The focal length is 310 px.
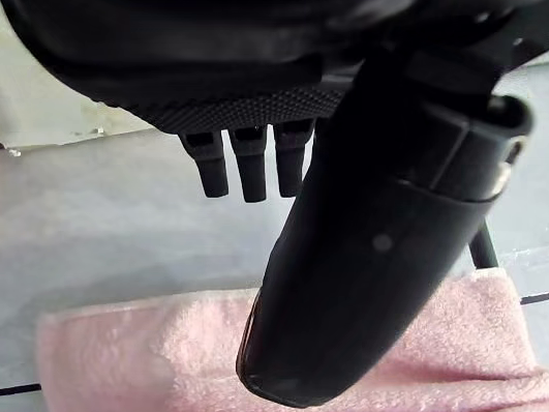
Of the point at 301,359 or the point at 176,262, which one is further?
the point at 176,262

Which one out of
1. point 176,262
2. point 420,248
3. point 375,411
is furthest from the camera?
point 176,262

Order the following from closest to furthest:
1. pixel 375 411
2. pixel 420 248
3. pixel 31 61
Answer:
pixel 420 248
pixel 375 411
pixel 31 61

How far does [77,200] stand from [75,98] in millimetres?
90

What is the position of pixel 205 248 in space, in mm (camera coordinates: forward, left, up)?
(280, 63, -40)

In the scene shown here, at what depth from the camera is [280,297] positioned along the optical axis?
6.1 centimetres

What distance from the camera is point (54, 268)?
0.277 m

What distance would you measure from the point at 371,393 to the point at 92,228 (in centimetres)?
26.7

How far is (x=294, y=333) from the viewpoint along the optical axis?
0.061 m

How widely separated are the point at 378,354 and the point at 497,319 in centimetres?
19.1

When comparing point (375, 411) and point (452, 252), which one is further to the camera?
point (375, 411)

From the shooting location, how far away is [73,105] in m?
0.272

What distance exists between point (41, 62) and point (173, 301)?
0.608 feet

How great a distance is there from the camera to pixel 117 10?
0.148 ft

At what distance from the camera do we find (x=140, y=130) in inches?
12.34

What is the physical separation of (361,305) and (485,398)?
20.0 cm

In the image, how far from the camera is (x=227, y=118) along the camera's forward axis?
77 millimetres

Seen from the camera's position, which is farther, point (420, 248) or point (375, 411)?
point (375, 411)

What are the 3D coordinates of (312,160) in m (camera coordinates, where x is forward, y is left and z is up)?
(0.058, -0.007, 0.008)

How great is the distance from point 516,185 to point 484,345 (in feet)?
0.576

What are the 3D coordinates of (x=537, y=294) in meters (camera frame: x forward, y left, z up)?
(0.267, -0.231, -0.078)

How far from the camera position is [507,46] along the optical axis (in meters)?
0.049

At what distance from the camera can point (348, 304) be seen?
2.14 inches
